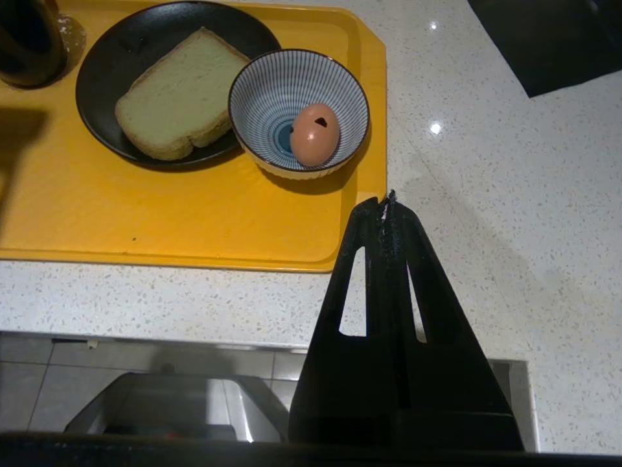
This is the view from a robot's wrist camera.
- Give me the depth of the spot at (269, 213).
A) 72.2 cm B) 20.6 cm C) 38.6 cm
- C)
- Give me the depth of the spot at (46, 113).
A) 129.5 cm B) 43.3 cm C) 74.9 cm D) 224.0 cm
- B)
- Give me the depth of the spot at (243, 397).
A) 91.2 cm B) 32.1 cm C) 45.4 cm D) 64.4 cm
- A)
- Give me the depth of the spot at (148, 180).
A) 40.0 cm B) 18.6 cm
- A)
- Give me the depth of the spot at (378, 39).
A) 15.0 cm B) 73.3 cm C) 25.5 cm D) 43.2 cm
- D)
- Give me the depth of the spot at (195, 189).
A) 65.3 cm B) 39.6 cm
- B)
